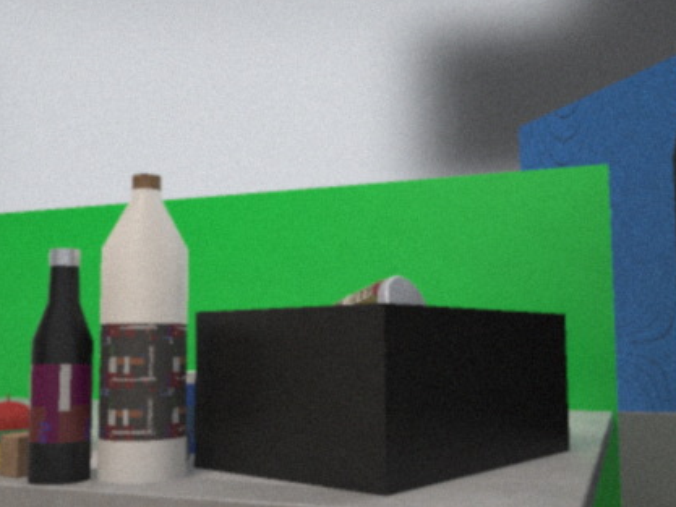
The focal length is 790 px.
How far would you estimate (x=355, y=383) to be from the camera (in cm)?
72.3

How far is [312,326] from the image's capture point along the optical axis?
0.764 m

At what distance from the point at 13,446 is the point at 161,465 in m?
0.160

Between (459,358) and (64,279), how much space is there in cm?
40.5

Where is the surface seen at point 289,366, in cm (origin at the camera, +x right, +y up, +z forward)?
(-4.8, -11.3, 77.8)

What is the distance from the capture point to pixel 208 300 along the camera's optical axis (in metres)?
1.884

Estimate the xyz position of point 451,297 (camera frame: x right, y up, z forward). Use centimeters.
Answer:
(23.9, -9.5, 168.2)

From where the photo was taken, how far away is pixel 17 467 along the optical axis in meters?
0.796

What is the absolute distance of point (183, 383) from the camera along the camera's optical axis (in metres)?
0.809

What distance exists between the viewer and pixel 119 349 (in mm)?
779

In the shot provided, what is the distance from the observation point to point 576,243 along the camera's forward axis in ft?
5.269

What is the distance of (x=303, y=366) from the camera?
766 mm

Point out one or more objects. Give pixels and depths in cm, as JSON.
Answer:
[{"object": "bottle", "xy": [143, 344], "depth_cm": 77.8}]

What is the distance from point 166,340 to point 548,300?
1018mm
